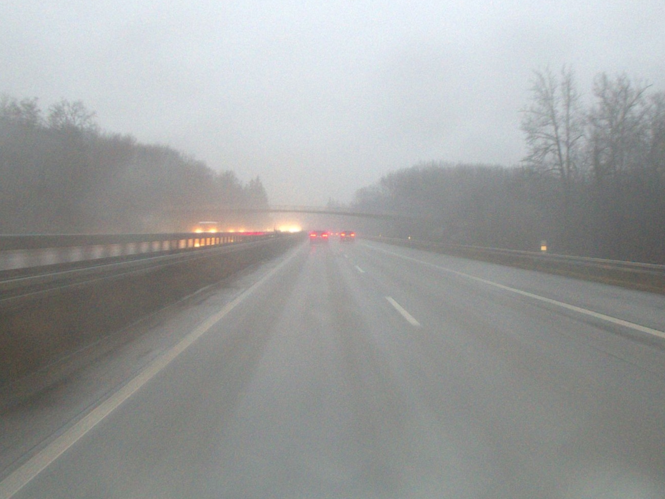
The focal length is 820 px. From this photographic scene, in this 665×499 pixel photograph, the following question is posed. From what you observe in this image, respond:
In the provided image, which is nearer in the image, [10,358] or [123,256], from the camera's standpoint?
[10,358]

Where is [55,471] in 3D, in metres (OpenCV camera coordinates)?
(-1.82, 1.38, 5.45)

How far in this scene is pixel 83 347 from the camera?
9.56 metres

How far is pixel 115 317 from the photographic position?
11.2m

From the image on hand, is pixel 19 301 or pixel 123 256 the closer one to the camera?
pixel 19 301

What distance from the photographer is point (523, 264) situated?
1458 inches

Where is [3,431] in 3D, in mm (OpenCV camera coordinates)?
(-2428, 1275, 6141)

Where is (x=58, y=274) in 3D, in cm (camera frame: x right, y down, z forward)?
(-440, 38, 1329)

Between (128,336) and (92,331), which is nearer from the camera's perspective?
(92,331)

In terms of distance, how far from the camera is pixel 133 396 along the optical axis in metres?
7.70

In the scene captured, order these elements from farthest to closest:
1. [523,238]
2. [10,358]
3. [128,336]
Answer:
[523,238] > [128,336] > [10,358]

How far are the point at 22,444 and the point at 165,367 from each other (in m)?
3.29

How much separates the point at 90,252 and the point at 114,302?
3.30m

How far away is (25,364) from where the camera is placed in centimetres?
797

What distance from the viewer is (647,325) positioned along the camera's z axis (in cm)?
1404

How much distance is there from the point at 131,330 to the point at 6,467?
6.61 metres

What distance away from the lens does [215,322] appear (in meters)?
14.0

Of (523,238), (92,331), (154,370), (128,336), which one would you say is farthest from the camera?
(523,238)

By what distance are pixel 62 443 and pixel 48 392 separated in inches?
90.5

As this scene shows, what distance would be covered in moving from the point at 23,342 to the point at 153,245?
1167cm

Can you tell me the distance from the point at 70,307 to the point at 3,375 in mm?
2882

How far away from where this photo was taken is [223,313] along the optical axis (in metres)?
15.2

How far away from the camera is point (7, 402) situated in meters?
7.22
